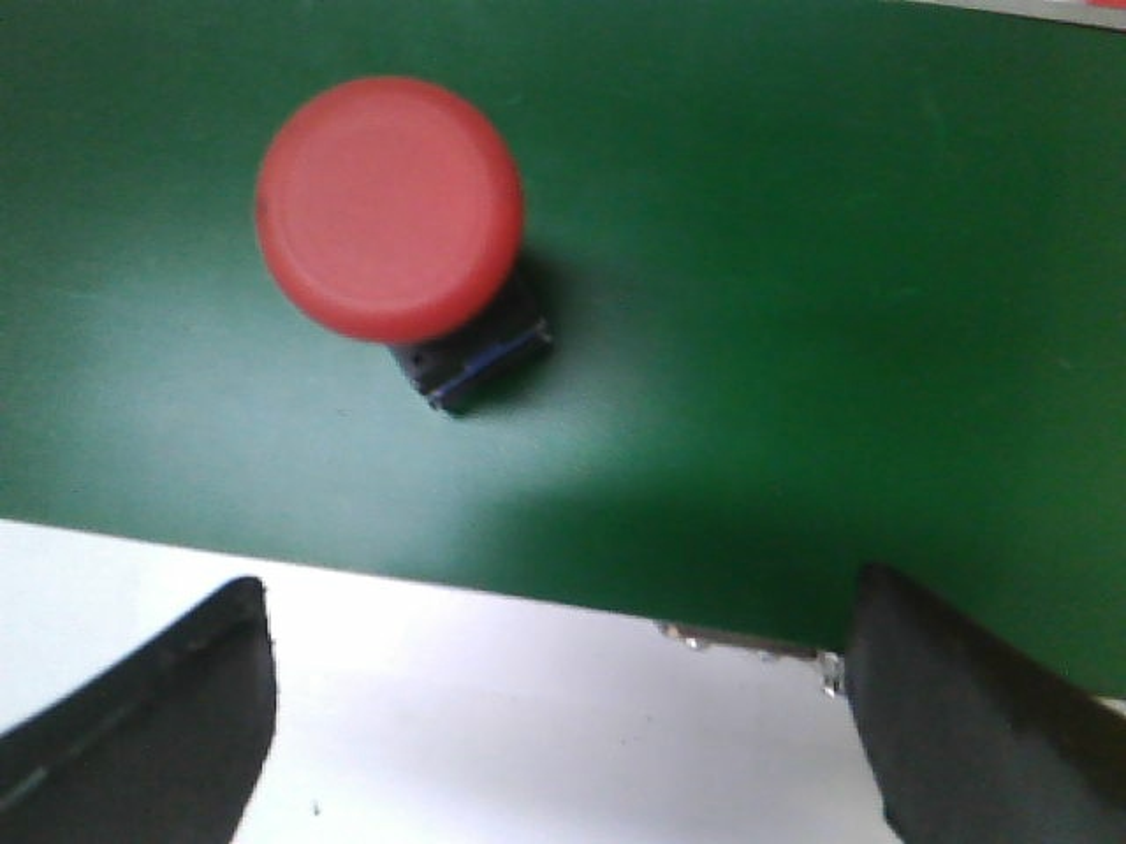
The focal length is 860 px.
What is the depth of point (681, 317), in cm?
19.7
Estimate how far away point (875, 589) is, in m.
0.107
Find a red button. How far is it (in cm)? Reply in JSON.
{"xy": [389, 215], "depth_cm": 11.6}
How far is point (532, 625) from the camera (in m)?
0.257
